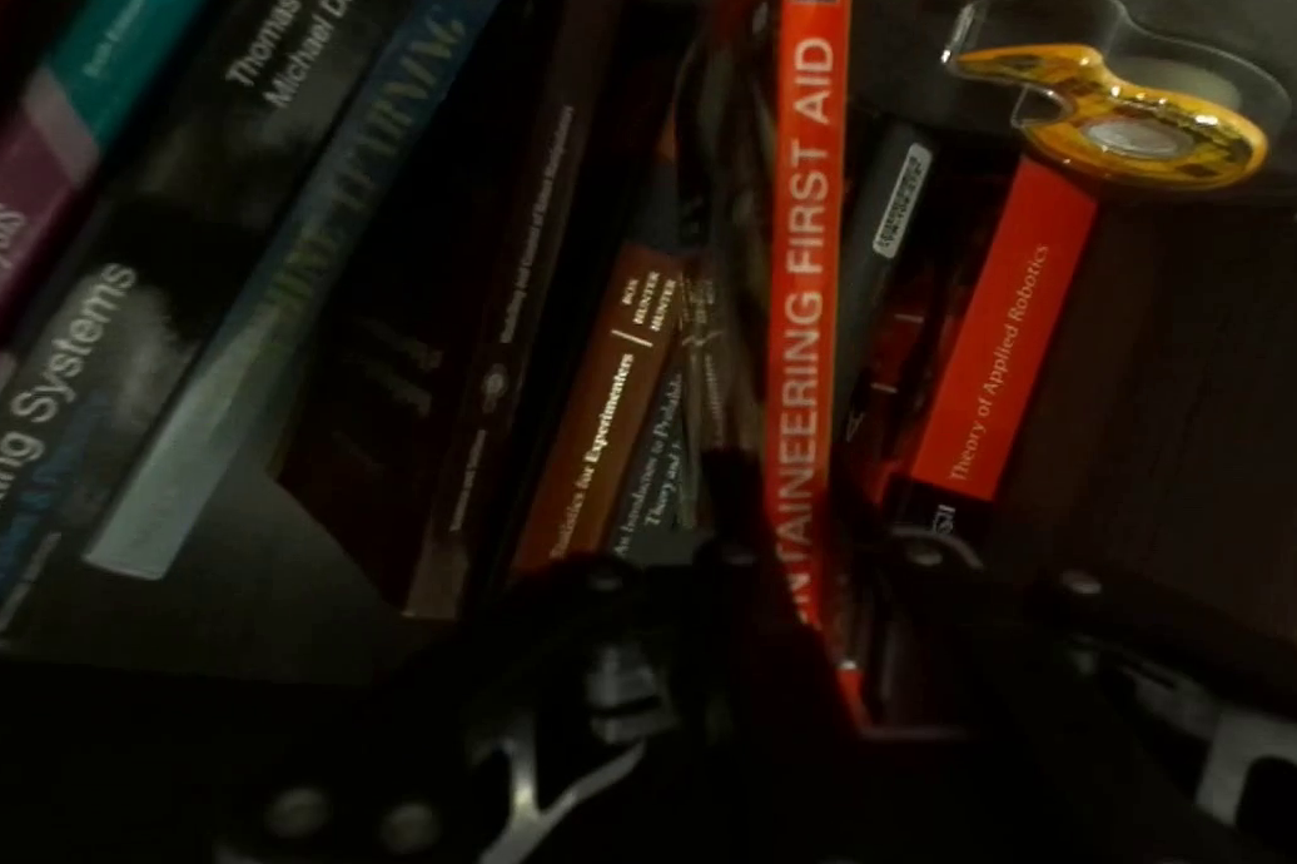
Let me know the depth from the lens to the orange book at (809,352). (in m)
Roughly 0.139 meters.

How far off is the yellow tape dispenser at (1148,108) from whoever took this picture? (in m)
About 0.240 meters from the camera.

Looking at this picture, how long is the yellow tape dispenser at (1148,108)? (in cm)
Probably 9.1 centimeters.

